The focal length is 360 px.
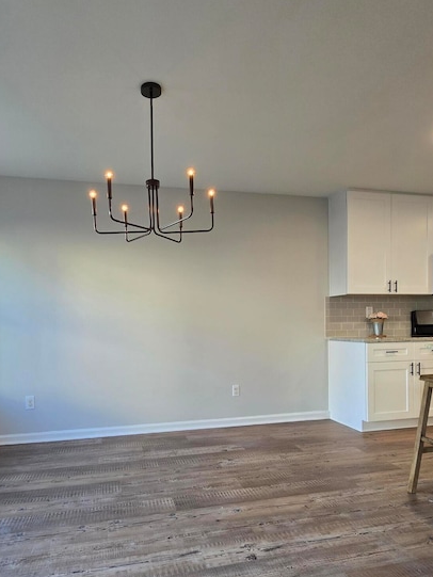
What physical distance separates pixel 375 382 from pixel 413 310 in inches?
51.4

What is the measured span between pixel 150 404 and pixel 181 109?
2752 mm

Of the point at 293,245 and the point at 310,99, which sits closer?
the point at 310,99

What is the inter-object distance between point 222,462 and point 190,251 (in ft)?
7.17

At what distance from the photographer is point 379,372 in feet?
12.6

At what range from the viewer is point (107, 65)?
205cm

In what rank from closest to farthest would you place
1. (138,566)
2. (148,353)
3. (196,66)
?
(138,566)
(196,66)
(148,353)

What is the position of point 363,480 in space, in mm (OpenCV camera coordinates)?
(1083, 1446, 2589)

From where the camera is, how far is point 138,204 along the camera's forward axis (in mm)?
3885

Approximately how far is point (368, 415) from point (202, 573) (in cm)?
274

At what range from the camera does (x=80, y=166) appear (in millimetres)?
3379

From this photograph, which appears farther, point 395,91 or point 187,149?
point 187,149

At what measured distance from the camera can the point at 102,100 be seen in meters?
2.36

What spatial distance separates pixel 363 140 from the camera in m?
3.02

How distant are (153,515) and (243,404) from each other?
206cm

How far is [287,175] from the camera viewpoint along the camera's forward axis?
374 centimetres

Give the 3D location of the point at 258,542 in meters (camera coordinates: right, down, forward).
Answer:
(0.23, 1.39, 1.81)

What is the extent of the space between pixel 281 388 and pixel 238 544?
7.98 ft

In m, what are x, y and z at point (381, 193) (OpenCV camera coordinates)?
(1.80, -1.00, 4.26)

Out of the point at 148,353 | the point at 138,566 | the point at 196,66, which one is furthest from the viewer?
the point at 148,353

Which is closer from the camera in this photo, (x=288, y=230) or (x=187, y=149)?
(x=187, y=149)

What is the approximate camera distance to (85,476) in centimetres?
259

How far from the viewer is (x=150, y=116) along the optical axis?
2.51 metres
